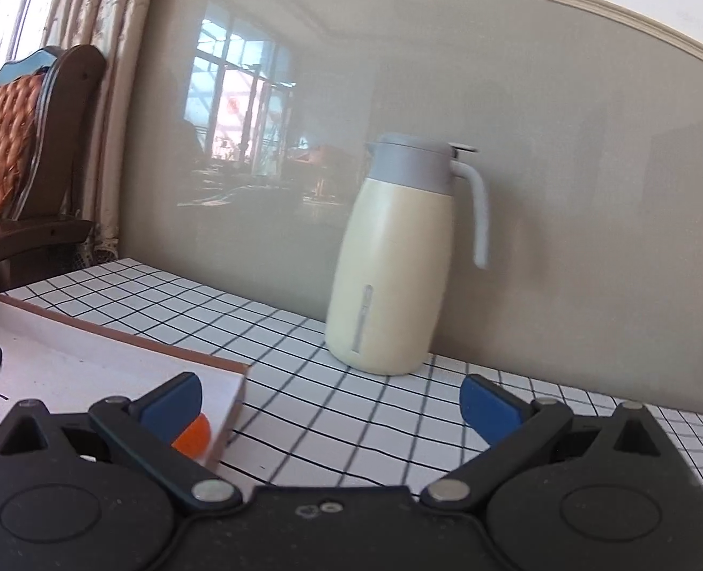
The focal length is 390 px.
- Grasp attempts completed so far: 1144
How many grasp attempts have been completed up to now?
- 1144 grasp attempts
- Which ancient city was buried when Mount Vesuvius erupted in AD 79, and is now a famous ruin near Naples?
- The city was Pompeii.
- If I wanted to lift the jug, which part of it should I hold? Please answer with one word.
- Handle
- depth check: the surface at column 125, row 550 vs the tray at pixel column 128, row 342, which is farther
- the tray at pixel column 128, row 342
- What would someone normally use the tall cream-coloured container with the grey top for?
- Holding and pouring drinks
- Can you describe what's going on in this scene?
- A robot gripper with blue pads is facing a surface covered in a white and black grid pattern, where a cream and grey jug stands near a shiny wall. To the left are a shallow open box with something orange near its edge, an ornate dark chair and a patterned curtain. A bright window is reflected in the wall.
